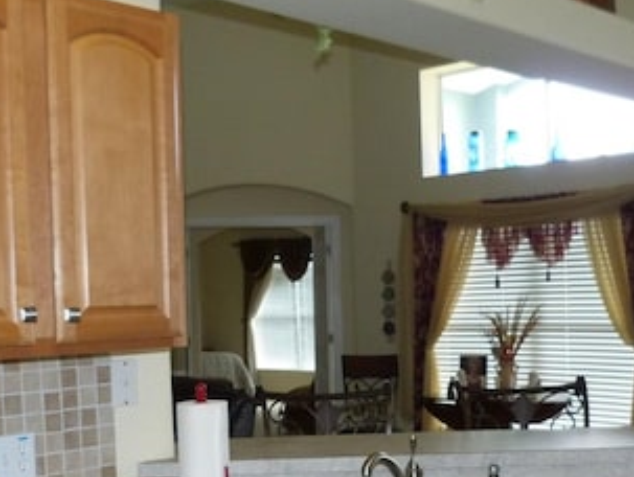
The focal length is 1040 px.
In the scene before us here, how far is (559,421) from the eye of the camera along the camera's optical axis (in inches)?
272

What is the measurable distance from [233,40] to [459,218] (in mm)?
2107

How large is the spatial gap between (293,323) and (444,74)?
2.37 m

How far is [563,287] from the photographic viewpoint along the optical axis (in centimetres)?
694

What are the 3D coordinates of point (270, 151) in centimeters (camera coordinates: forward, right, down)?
(790, -34, -64)

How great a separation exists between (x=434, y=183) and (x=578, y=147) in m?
1.20

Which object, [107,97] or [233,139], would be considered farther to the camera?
[233,139]

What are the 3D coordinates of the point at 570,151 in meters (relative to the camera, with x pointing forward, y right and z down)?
(6.93, 1.68, -0.57)

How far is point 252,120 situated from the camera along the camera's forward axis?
25.6ft

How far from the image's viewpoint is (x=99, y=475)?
2.45 m

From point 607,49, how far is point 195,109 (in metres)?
4.32

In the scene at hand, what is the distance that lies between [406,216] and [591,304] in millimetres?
1623

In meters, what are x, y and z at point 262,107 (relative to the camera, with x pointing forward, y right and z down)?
(7.87, -0.40, -0.96)

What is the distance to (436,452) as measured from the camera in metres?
2.67

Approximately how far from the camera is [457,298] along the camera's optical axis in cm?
751

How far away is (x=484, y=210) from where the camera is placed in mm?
7306

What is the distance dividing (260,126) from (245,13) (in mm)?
807

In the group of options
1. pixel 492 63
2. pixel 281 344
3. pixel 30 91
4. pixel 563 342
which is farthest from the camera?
pixel 281 344

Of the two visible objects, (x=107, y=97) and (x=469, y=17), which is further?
(x=469, y=17)

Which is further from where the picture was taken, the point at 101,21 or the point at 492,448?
the point at 492,448

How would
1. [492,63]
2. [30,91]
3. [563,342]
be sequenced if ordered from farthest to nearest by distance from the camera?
[563,342]
[492,63]
[30,91]

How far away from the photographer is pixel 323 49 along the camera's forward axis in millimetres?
3172

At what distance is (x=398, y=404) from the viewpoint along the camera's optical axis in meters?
7.77
